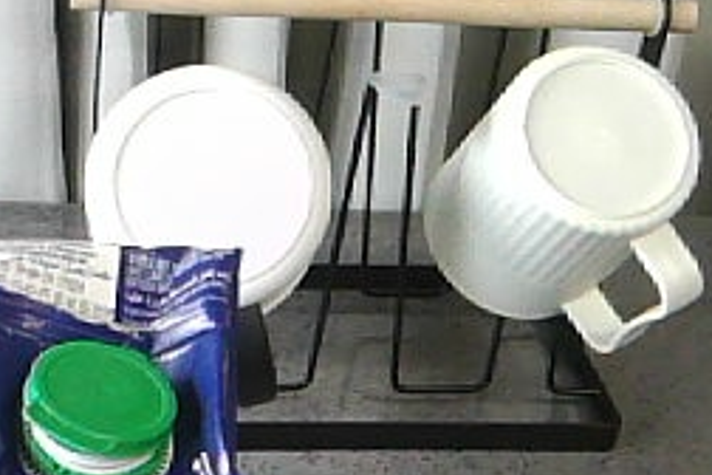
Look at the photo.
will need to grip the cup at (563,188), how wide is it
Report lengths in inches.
3.9 in
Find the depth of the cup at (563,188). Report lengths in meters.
0.490 m
